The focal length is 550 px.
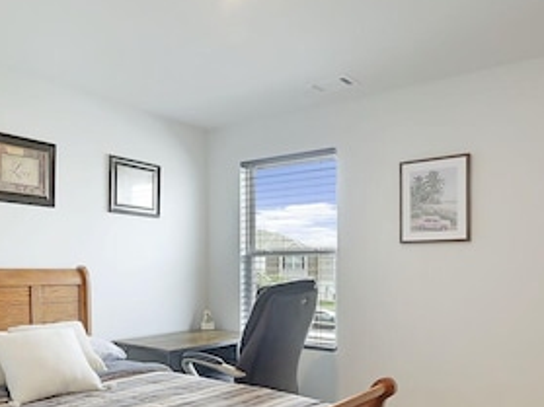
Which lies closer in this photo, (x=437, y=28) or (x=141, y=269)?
(x=437, y=28)

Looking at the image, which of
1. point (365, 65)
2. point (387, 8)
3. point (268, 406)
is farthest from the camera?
point (365, 65)

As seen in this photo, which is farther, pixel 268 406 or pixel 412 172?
pixel 412 172

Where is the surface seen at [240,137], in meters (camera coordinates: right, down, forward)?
(-0.28, -0.52, 4.65)

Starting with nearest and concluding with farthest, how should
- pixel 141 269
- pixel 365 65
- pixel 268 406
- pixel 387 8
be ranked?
pixel 268 406, pixel 387 8, pixel 365 65, pixel 141 269

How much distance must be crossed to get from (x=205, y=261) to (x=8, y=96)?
2078 millimetres

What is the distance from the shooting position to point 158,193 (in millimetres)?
4324

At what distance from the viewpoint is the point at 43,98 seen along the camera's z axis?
3.57m

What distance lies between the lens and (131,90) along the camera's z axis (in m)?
3.83

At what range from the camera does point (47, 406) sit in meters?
2.22

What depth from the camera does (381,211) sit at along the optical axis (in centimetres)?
388

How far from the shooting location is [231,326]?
452 centimetres

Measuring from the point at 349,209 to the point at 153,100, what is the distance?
163 centimetres

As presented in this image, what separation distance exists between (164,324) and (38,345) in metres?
1.82

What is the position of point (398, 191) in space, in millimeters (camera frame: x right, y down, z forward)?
(838, -52, 3821)

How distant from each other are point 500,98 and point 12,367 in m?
3.10

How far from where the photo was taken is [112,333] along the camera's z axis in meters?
3.82

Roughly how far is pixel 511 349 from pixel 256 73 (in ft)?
7.49

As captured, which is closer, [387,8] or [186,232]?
[387,8]

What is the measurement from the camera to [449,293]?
139 inches

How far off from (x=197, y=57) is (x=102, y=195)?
4.14ft

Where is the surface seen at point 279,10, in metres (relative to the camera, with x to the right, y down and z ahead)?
(0.02, -0.89, 2.75)

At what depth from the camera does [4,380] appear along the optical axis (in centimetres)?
242
